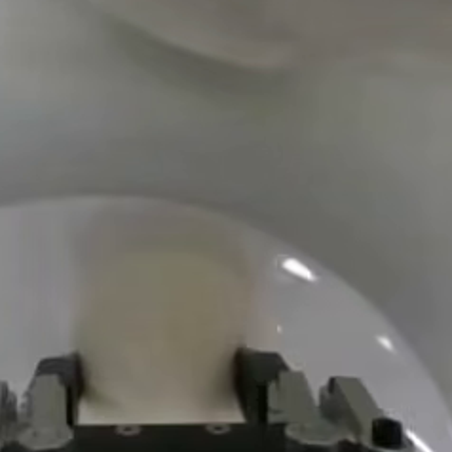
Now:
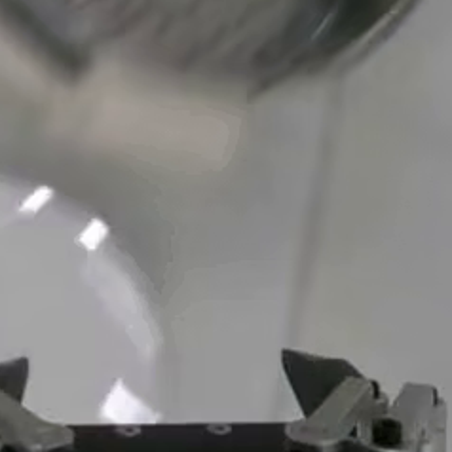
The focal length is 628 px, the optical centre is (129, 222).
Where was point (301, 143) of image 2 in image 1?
out of view
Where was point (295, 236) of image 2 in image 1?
out of view
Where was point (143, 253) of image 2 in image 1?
[407, 314]
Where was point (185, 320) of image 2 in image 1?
out of view
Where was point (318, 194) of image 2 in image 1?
out of view
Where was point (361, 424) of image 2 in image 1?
on the gripper
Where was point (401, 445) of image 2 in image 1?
on the gripper
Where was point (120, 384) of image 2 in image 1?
out of view
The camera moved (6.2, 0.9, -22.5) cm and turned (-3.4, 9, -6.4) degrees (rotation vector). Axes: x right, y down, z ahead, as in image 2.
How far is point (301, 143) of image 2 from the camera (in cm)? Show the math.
Same point in image 1: out of view, so can't triangulate
Estimated depth ≈ 56.4 cm
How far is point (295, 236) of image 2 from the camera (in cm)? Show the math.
Same point in image 1: out of view, so can't triangulate
Estimated depth ≈ 56.6 cm
